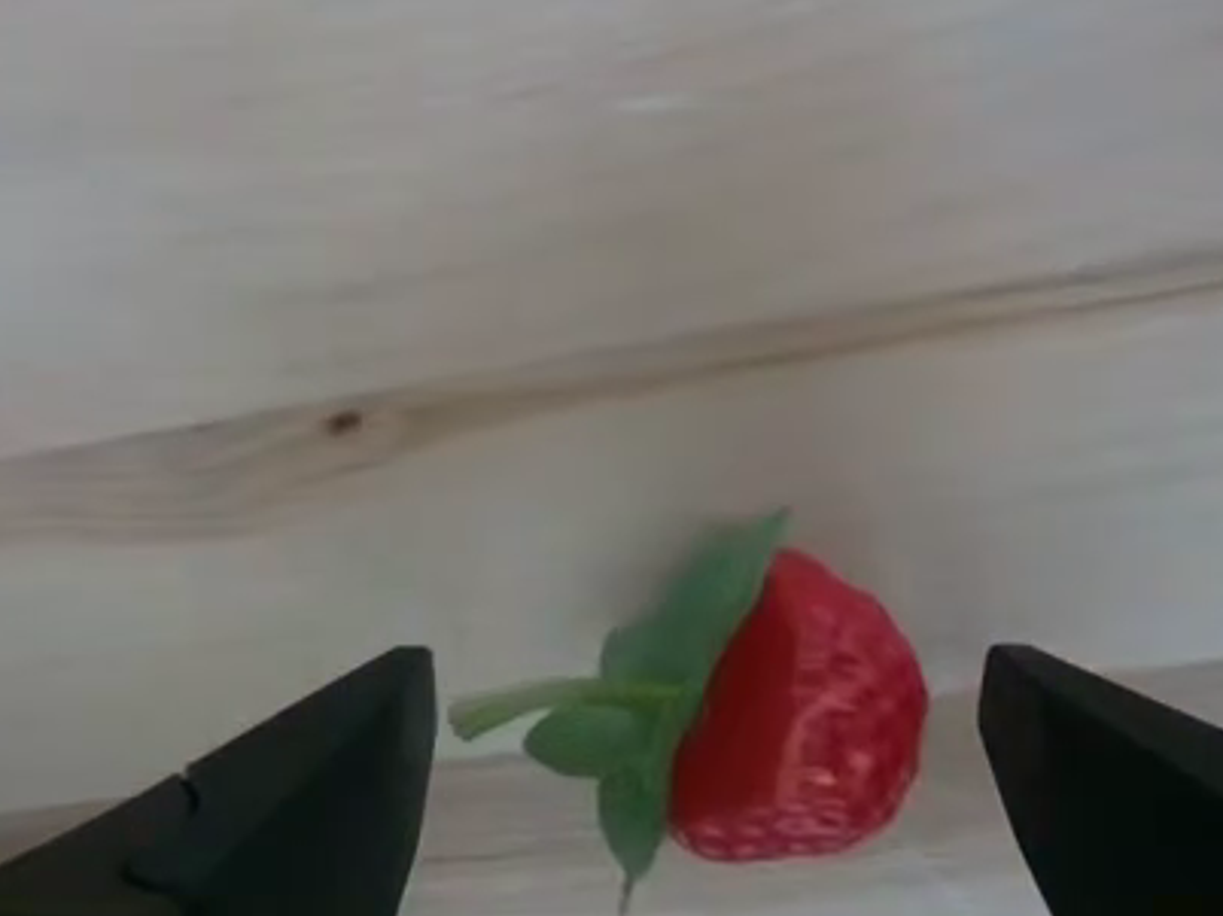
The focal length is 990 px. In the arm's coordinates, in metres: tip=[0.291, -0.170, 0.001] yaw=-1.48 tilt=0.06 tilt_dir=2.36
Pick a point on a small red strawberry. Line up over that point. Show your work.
Small red strawberry: pixel (804, 741)
Going straight down, the gripper lands at: (716, 697)
Gap right in the picture ≈ 0.007 m
Gap up in the picture ≈ 0.007 m, after correcting for the viewing angle (in raw pixels, the point is below the landing spot)
Picture right, in the arm's axes = (cos(yaw), sin(yaw)) = (cos(-1.48), sin(-1.48)) = (0.091, -0.996)
Picture up, in the arm's axes = (-sin(yaw), cos(yaw)) = (0.996, 0.091)
Move = gap right × picture right + gap up × picture up = 0.007 × (0.091, -0.996) + 0.007 × (0.996, 0.091) = (0.008, -0.006) m
Goal = tip + move = (0.291, -0.170) + (0.008, -0.006) = (0.299, -0.176) m
Distance to move = √(0.008² + (-0.006)²) = 0.010 m
Lined up before the move (within 0.02 m)? 0.010 < 0.02, so yes
